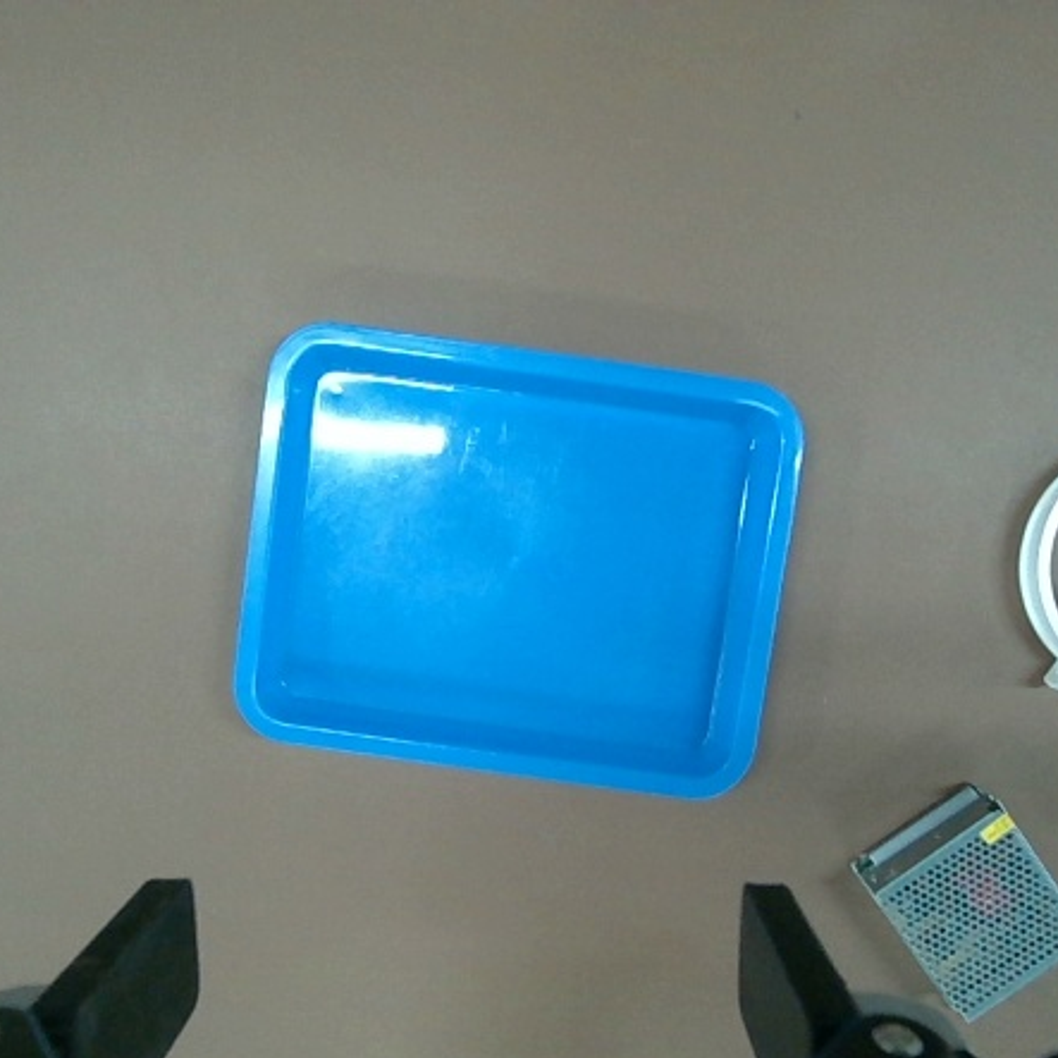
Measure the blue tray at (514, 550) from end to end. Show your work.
True size ~ 33.2 cm
Endpoints: (252, 525), (778, 597)
Size in pixels = sqrt((778 - 252)**2 + (597 - 525)**2) = 531 px
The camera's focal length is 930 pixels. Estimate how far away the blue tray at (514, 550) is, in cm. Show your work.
Distance from the camera = focal length * true size / size in pixels = 930 * 33.2 / 531 = 58.1 cm
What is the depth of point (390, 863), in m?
0.625
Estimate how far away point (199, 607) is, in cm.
61.0
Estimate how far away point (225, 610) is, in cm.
61.0
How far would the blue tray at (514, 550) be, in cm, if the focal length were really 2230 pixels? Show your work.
Distance from the camera = focal length * true size / size in pixels = 2230 * 33.2 / 531 = 139.4 cm
